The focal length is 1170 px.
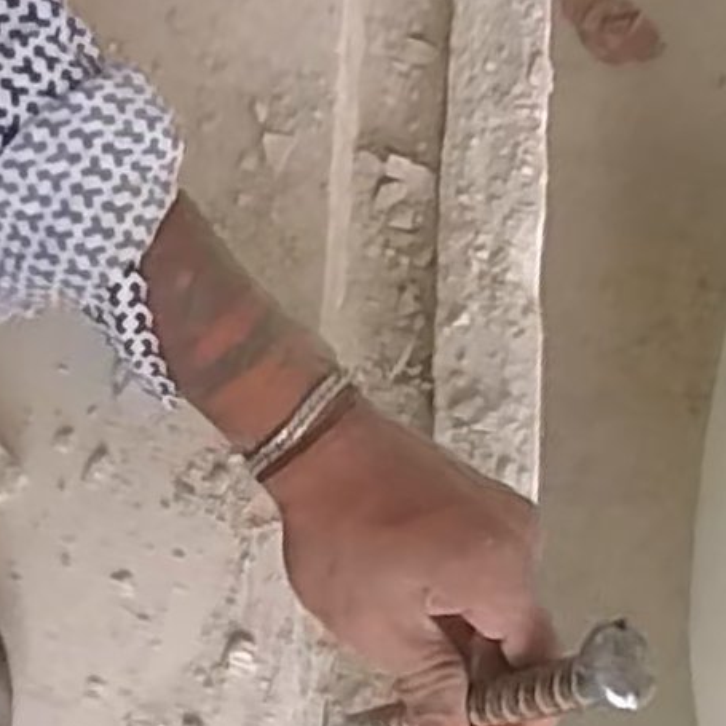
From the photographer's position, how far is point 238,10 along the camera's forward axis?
572mm

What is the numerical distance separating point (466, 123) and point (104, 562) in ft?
0.911

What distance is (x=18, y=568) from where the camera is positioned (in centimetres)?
50.1

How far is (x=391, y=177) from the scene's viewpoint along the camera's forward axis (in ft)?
1.961

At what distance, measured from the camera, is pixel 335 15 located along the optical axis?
567 millimetres

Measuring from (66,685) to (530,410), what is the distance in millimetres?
239

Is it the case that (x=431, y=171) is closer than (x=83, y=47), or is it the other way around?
(x=83, y=47)

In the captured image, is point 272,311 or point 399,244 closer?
point 272,311

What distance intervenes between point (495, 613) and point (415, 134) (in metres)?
0.305

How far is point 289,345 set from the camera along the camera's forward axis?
414mm

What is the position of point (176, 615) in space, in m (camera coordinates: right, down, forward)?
(-0.078, 0.106, 0.491)

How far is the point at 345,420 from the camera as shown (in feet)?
1.314

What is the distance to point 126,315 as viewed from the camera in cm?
38.3

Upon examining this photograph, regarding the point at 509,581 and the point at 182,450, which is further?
the point at 182,450

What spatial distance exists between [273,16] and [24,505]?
0.258m

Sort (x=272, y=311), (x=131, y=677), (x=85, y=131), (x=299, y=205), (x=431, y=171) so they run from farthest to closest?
(x=431, y=171), (x=299, y=205), (x=131, y=677), (x=272, y=311), (x=85, y=131)

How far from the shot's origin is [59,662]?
48.8cm

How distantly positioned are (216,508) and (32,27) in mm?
222

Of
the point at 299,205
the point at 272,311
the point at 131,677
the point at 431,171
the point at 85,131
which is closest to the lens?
the point at 85,131

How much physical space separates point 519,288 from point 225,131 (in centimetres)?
15.7

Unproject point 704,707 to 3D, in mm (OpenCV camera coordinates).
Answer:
(532, 537, 1804)

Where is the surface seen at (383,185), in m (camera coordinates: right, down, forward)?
(0.011, -0.090, 0.600)

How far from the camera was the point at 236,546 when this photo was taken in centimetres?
49.7
